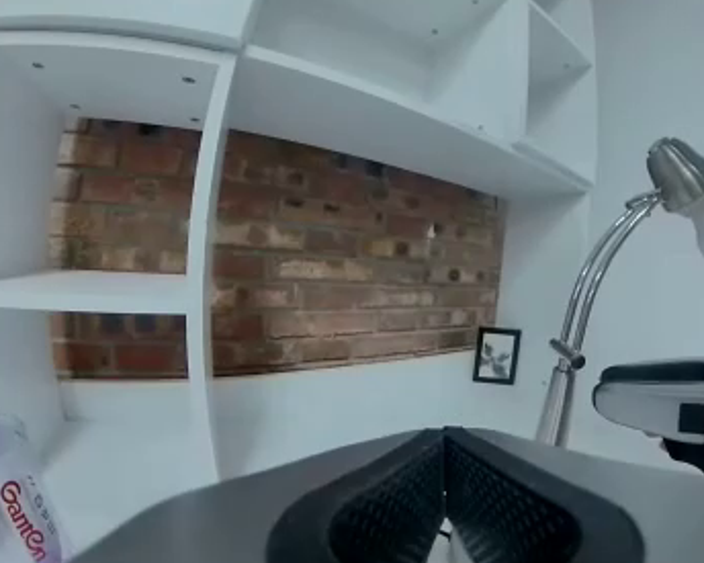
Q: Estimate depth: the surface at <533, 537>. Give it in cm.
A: I'd say 5.4 centimeters.
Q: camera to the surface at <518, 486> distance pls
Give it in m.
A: Its depth is about 0.062 meters.
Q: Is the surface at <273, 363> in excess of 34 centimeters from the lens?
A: yes
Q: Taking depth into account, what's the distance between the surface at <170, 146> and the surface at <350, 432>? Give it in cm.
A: My estimate is 63.5 centimeters.
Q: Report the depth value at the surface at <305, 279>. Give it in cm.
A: Roughly 64.4 centimeters from the viewpoint.
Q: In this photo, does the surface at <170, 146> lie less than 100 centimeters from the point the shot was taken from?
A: yes
